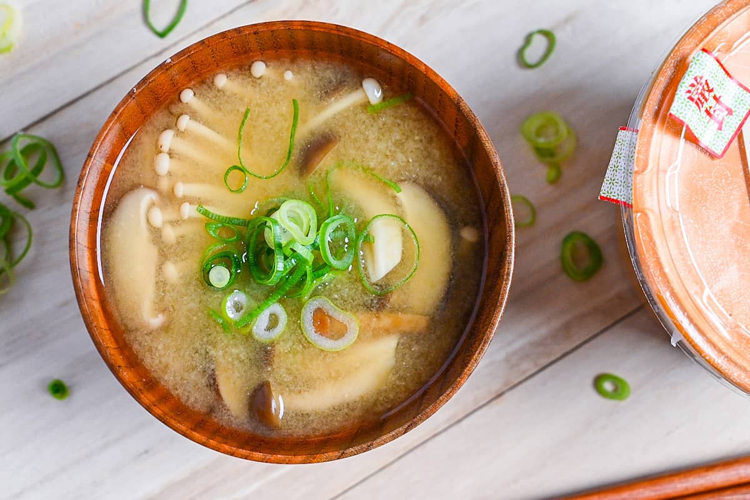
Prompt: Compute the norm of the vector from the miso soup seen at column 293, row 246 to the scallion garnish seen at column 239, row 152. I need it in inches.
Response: 1.2 inches

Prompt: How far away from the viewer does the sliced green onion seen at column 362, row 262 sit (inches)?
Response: It's roughly 11.0 inches from the lens.

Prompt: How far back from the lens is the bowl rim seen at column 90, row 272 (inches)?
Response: I'd estimate 10.5 inches.

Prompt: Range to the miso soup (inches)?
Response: 10.5 inches from the camera.

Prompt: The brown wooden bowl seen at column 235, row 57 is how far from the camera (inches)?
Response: It's about 11.0 inches away.

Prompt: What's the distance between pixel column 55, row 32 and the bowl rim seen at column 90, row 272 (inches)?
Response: Just about 3.3 inches.

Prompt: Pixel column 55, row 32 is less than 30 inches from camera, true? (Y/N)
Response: Y

